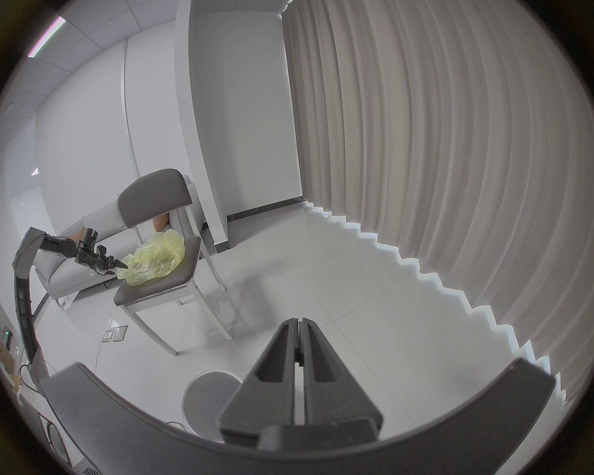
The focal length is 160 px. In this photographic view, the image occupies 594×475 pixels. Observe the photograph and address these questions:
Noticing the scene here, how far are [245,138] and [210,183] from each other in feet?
2.82

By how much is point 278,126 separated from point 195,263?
1.96m

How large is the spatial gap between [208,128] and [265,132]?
687 millimetres

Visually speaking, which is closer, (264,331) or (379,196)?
(264,331)

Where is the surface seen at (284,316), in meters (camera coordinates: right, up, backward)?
(-0.063, -0.409, -0.796)

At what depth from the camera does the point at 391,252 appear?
1.13 metres

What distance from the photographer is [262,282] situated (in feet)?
3.39

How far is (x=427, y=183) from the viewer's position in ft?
2.40

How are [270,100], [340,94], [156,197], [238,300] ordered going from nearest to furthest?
1. [156,197]
2. [238,300]
3. [340,94]
4. [270,100]

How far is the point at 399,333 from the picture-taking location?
60.5 centimetres

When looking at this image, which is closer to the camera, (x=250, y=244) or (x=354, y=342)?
(x=354, y=342)

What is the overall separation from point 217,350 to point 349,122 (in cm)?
175.1

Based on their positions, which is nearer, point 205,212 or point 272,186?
point 205,212

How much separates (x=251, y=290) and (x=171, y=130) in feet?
6.27

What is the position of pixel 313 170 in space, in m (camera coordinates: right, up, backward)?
(0.198, 0.805, -1.806)

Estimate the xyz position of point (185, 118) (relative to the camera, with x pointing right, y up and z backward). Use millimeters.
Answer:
(-827, 888, -865)

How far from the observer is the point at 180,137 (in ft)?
4.45

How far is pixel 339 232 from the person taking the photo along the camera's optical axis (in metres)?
1.48

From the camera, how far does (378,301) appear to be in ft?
2.57

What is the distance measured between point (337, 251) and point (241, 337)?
2.920ft

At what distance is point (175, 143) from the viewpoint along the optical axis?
136.9 cm

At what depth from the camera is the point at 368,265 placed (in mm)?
1043

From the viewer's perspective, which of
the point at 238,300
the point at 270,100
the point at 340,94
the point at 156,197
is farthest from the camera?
the point at 270,100
